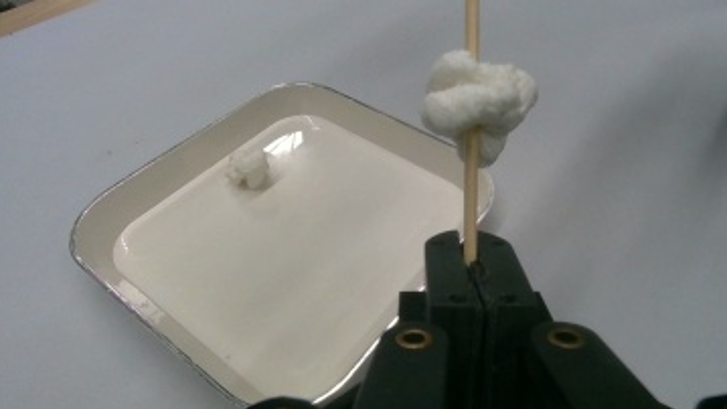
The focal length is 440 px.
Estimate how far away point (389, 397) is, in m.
0.059
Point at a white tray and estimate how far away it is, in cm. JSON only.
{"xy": [262, 274], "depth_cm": 19.7}
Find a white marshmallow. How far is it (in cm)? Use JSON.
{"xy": [482, 96], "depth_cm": 8.6}
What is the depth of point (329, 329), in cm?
18.2
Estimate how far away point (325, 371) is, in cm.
17.1
